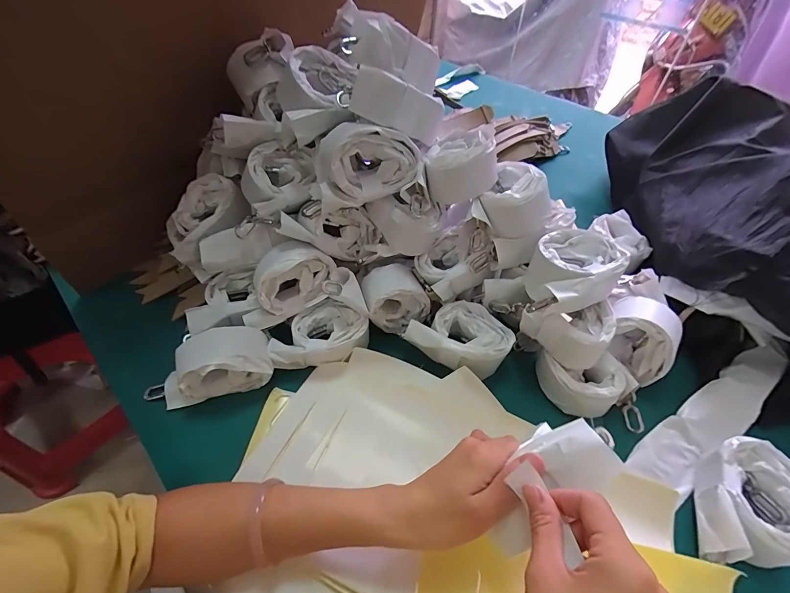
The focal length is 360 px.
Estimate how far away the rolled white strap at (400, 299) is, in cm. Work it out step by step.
Endpoints: (369, 272), (406, 330)
Physical span ≈ 8.4 cm
Apparent span = √((406 − 369)² + (330 − 272)²) = 69 px
Distance from the camera = focal length × physical span / apparent span = 360 × 8.4 / 69 = 43.8 cm
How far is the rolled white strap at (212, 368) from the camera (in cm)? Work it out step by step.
Endpoints: (164, 385), (270, 358)
Physical span ≈ 11.8 cm
Apparent span = √((270 − 164)² + (385 − 358)²) = 109 px
Distance from the camera = focal length × physical span / apparent span = 360 × 11.8 / 109 = 39.0 cm
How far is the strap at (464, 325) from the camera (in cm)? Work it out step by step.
Endpoints: (411, 319), (489, 376)
Physical span ≈ 11.5 cm
Apparent span = √((489 − 411)² + (376 − 319)²) = 97 px
Distance from the camera = focal length × physical span / apparent span = 360 × 11.5 / 97 = 42.7 cm
